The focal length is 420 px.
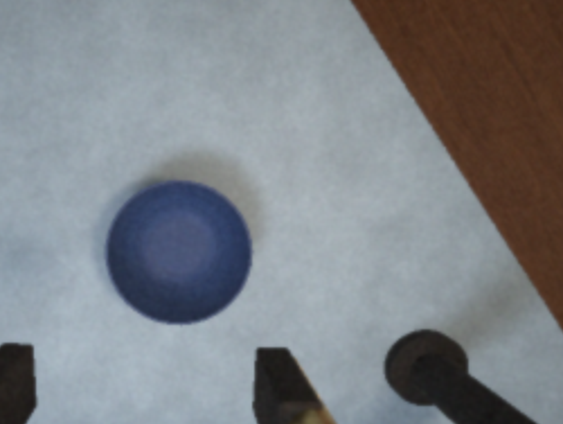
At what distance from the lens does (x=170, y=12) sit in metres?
0.448

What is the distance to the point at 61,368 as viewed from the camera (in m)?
0.449

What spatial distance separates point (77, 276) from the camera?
445 mm

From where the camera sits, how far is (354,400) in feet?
1.762

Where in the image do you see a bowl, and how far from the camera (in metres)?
[179,253], 0.467 metres

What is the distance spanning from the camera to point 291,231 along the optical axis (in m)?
0.499

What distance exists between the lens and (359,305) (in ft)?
1.725
